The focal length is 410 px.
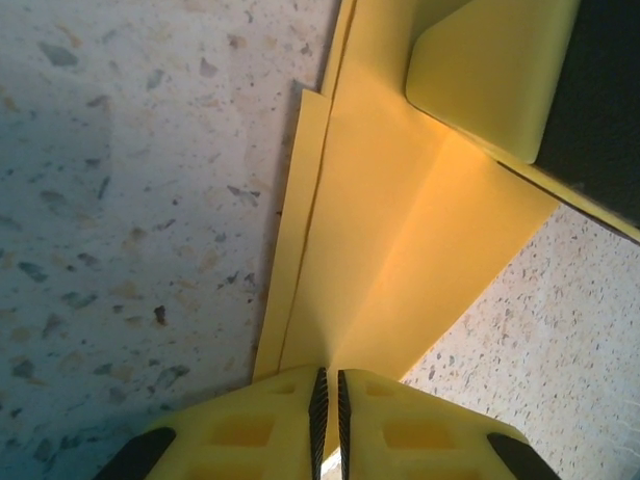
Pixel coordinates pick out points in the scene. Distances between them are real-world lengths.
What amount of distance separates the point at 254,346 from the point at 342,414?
2.2cm

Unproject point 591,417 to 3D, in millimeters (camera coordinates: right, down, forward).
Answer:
(154, 101, 226)

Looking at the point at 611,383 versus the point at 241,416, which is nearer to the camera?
the point at 241,416

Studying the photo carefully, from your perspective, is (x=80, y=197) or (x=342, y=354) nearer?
(x=80, y=197)

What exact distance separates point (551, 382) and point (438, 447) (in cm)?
14.7

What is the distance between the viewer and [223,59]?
70 mm

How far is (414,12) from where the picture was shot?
0.091 m

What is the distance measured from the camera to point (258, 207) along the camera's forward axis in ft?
0.258

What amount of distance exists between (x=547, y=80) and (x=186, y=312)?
2.87 inches

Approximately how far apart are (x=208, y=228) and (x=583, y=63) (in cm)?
6.7

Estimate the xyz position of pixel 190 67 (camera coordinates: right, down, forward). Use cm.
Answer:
(-2.1, -2.9, 6.7)

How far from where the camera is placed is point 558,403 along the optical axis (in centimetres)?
19.2

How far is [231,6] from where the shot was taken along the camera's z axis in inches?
2.70

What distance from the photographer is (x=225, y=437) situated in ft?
0.226

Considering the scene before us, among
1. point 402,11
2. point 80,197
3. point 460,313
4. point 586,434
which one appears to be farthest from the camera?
point 586,434

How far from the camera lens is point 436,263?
11.6 centimetres

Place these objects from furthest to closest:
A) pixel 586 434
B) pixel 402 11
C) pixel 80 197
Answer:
pixel 586 434
pixel 402 11
pixel 80 197

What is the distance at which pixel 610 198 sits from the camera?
62 millimetres

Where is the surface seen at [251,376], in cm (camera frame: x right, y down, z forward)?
(-1.4, 2.8, 8.4)

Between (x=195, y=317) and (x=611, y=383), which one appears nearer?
(x=195, y=317)

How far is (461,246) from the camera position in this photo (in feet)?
0.398

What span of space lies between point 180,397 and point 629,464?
36.8 cm

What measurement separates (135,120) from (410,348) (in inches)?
3.55
